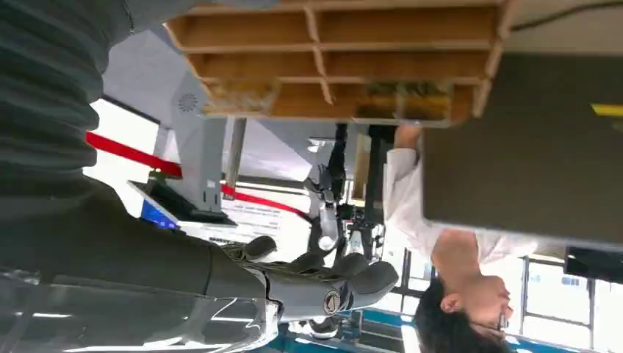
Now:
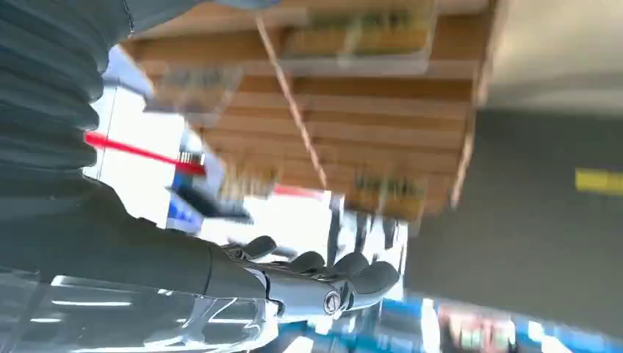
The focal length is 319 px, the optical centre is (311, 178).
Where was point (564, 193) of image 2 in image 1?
[584, 119]
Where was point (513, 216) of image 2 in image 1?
[534, 141]
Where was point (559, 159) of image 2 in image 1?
[573, 92]
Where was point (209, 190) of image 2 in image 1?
[183, 191]
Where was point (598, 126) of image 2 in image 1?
[607, 63]
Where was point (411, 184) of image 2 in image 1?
[432, 86]
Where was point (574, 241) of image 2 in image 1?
[605, 162]
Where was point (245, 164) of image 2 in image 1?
[235, 82]
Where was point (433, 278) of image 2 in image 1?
[456, 202]
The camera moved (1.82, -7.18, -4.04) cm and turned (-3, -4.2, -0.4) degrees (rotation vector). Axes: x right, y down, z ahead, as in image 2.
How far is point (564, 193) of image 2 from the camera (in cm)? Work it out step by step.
In image 1: (584, 119)
Lens distortion: small
Corrected for the turn = (584, 119) rotated by (3, 4.2, 0.4) degrees = (631, 99)
Shift in y = 99 − 193 = -94 px
Pixels from centre = 99 − 178 = -79 px
Depth = (focal length × move down − pixels from centre × move ahead) / shift = (319 × (-7.18) − (-79) × (-4.04)) / (-94) = (-2290.42 − 319.16) / (-94) = -2609.58 / (-94) = 27.8 cm
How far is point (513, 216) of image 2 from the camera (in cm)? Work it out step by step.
In image 1: (534, 141)
Lens distortion: small
Corrected for the turn = (534, 141) rotated by (3, 4.2, 0.4) degrees = (573, 123)
Shift in y = 123 − 216 = -93 px
Pixels from centre = 123 − 178 = -55 px
Depth = (focal length × move down − pixels from centre × move ahead) / shift = (319 × (-7.18) − (-55) × (-4.04)) / (-93) = (-2290.42 − 222.2) / (-93) = -2512.62 / (-93) = 27.0 cm
